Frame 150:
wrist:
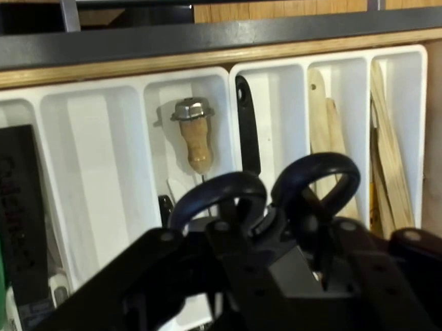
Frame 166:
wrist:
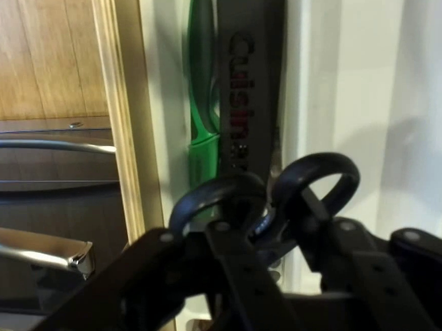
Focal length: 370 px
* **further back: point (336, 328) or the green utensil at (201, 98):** The green utensil at (201, 98).
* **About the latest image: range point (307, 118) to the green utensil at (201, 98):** 78 millimeters.
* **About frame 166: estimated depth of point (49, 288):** 341 millimeters.
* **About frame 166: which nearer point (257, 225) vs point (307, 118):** Point (257, 225).
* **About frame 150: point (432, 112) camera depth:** 532 millimeters.
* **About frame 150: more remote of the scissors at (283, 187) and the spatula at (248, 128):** The spatula.
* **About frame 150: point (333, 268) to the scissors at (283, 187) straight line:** 51 millimeters.
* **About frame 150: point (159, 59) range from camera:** 326 millimeters.
